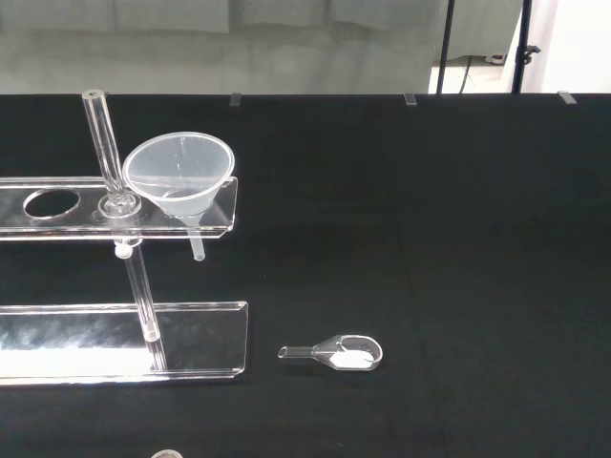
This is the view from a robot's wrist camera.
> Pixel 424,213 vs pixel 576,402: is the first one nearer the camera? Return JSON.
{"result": false}
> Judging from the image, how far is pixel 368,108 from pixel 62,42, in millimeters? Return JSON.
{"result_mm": 727}
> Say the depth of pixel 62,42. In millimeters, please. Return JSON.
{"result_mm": 1292}
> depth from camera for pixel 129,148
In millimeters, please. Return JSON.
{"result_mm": 901}
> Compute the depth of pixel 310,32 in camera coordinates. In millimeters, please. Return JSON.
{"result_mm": 1308}
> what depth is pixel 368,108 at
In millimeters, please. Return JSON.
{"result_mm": 1019}
